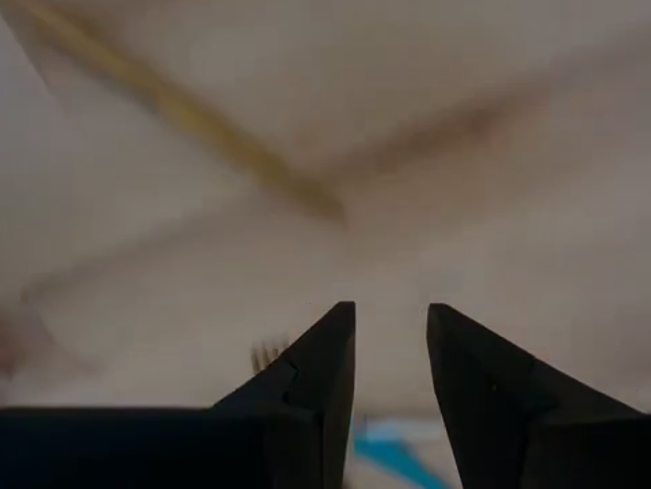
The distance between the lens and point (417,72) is 14.3 cm.
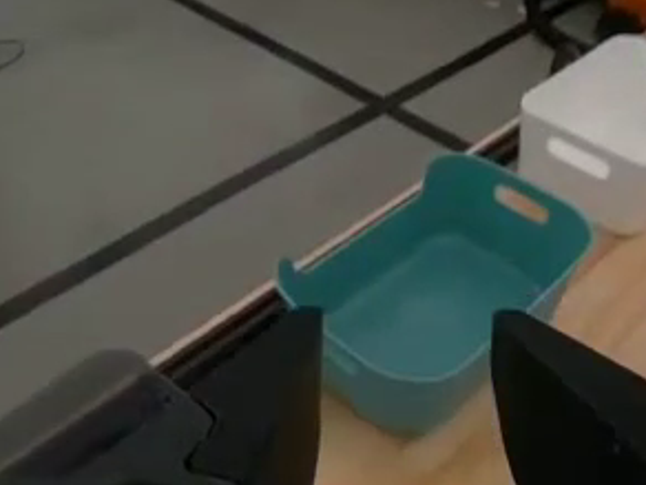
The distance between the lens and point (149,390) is 40.9 cm.
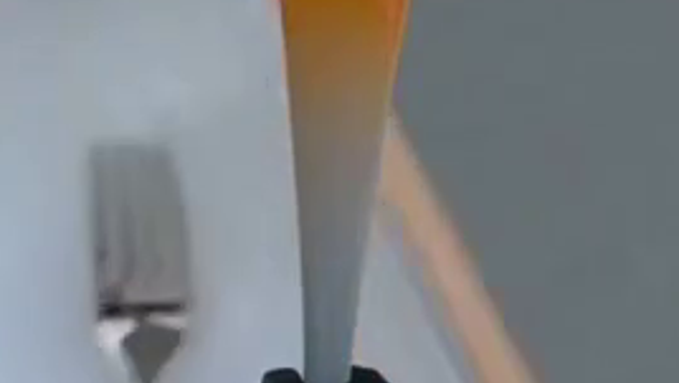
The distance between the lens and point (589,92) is 126.0 cm.
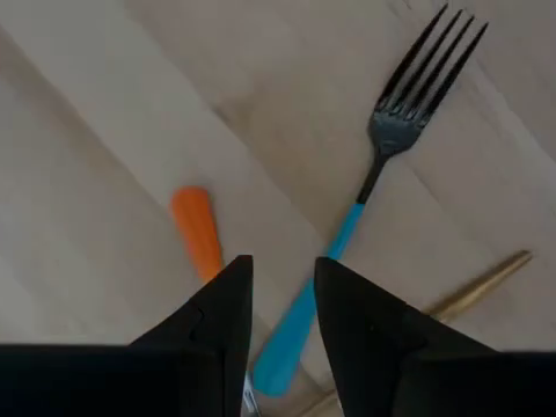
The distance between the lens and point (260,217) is 16.7 cm.
